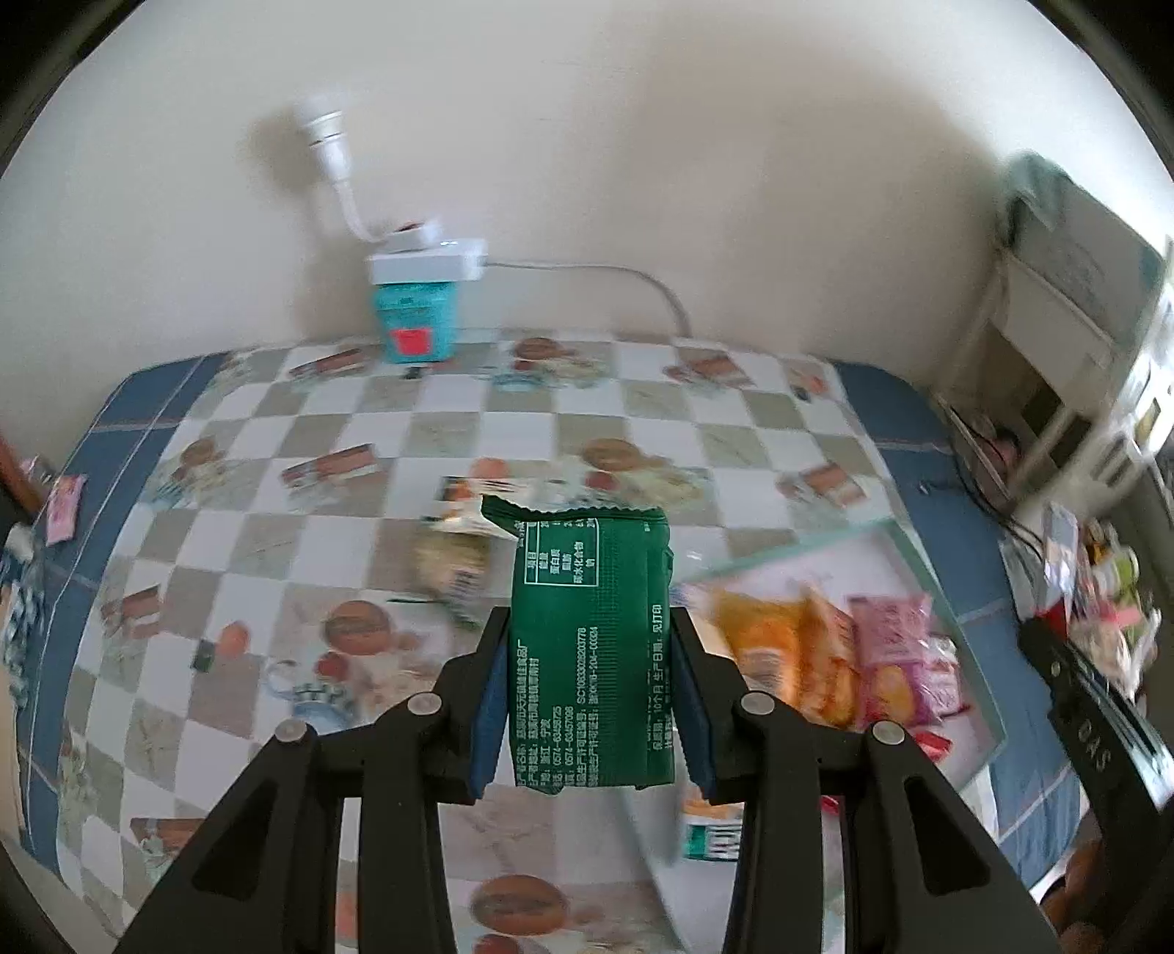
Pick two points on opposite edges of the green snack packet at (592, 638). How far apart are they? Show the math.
True size ≈ 3.7 cm
Edge pixels: (510, 645), (668, 633)
Size in the image = √((668 − 510)² + (645 − 633)²) = 158 px
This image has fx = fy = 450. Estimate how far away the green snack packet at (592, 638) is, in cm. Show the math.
Distance from the camera = focal length × true size ÷ size in the image = 450 × 3.7 ÷ 158 = 10.5 cm
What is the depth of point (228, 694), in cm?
21.6
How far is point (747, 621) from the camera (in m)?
0.249
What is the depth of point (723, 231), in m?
0.412
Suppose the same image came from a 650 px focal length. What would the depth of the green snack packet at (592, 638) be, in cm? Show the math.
Distance from the camera = focal length × true size ÷ size in the image = 650 × 3.7 ÷ 158 = 15.2 cm
